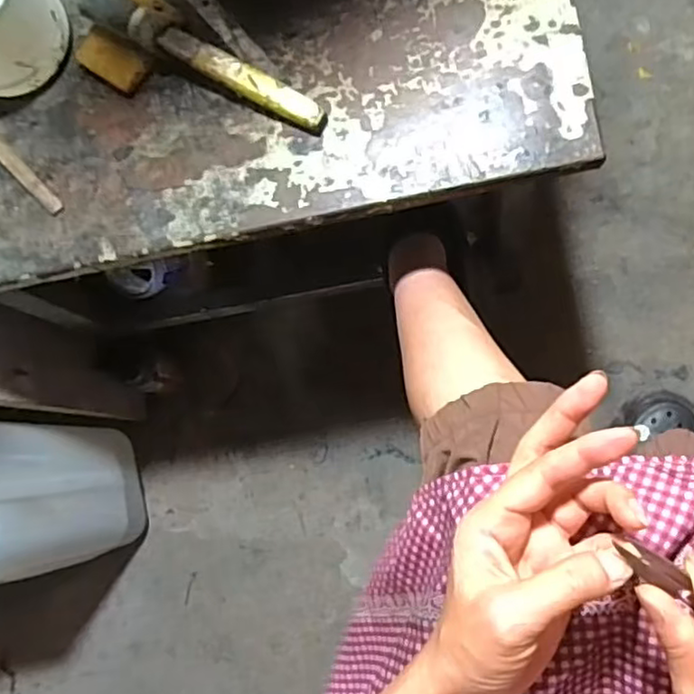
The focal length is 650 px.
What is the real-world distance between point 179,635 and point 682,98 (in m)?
0.929

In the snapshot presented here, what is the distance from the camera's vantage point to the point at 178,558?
841 millimetres

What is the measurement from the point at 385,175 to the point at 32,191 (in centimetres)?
25.6

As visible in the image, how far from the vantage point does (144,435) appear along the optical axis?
862mm

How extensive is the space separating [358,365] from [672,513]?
555 millimetres

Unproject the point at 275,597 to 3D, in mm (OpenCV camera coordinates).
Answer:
(-88, 319, 814)

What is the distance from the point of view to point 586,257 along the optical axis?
0.799 metres

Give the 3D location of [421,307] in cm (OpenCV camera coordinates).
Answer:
(5.7, -2.7, 48.2)

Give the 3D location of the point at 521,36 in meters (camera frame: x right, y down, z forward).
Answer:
(0.121, -0.210, 0.453)

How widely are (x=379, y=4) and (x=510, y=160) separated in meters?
0.149

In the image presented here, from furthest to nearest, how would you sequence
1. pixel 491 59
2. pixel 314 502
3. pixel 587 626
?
pixel 314 502
pixel 491 59
pixel 587 626

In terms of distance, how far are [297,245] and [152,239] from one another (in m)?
0.404

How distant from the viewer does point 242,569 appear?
0.824 meters

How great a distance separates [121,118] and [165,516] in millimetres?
522

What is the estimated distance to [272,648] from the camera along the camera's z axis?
80.5cm

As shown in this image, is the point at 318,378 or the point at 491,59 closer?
the point at 491,59

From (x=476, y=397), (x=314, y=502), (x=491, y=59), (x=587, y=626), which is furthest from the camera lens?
(x=314, y=502)

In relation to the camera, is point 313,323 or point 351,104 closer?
point 351,104

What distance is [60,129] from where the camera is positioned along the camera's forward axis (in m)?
0.517

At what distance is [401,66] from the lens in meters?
0.470

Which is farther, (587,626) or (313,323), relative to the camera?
(313,323)

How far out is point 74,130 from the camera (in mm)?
515

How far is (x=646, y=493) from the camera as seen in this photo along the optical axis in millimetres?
302
